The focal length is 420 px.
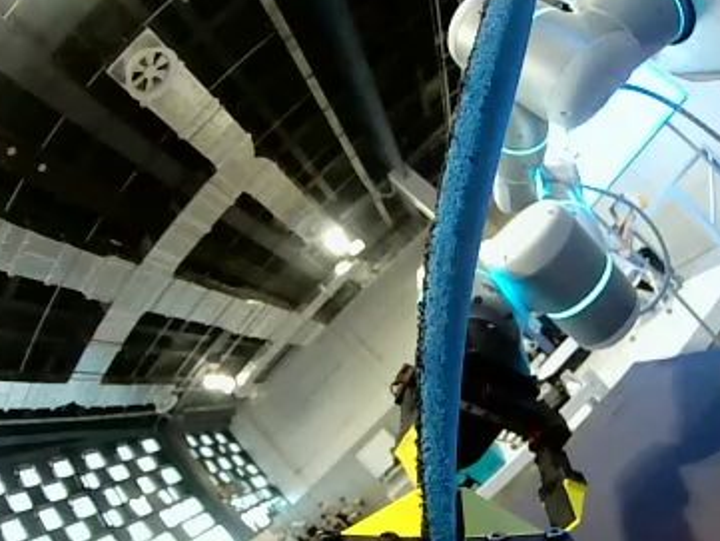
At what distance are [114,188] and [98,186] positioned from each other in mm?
217

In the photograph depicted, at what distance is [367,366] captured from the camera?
7.356 meters

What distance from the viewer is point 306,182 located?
6.171 meters

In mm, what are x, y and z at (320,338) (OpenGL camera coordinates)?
(-747, -1223, -7679)

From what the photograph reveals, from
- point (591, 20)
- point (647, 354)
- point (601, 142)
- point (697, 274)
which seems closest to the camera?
point (591, 20)

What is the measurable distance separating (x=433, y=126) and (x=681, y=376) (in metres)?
6.761

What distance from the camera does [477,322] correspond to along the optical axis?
341 mm

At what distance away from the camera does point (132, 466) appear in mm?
6394

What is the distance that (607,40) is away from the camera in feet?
1.101

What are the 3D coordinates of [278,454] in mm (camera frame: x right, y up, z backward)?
(-1667, -3382, -7388)

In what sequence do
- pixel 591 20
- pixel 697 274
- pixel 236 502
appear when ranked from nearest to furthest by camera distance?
pixel 591 20
pixel 697 274
pixel 236 502

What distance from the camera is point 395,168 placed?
6676 millimetres

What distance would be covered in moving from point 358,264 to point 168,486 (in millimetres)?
5578

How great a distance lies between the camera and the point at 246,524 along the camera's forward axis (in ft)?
21.929

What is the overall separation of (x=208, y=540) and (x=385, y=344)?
16.649ft

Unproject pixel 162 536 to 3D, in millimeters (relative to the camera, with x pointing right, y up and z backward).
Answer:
(-3738, -4340, -5747)

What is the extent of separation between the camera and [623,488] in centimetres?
44.3

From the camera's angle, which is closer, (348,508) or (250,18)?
(250,18)

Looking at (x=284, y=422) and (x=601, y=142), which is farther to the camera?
(x=284, y=422)

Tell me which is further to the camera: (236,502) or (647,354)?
(236,502)

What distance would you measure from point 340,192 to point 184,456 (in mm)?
5571

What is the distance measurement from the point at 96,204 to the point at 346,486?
6.004 m

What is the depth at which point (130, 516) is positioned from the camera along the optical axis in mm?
5558
